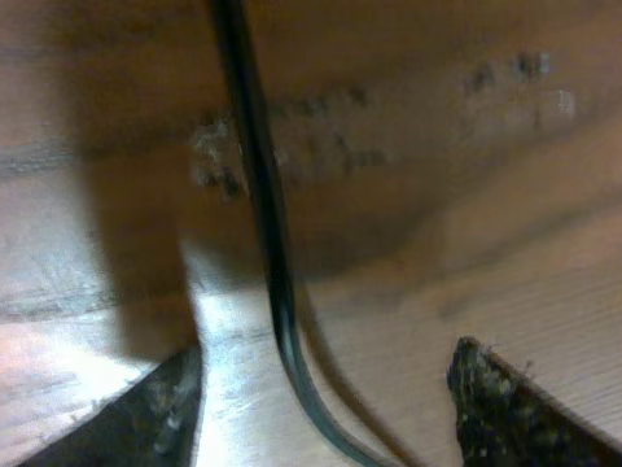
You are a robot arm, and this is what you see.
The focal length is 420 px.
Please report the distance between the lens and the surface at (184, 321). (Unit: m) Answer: Roughly 0.098 m from the viewpoint.
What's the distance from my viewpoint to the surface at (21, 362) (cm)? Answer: 9.4 cm, roughly.
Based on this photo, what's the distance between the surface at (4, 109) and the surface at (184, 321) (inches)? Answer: My estimate is 2.1 in.
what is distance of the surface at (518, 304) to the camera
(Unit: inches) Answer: It's roughly 4.7 in from the lens.
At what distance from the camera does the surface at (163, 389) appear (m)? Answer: Maybe 0.081 m.
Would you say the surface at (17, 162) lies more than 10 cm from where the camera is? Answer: no
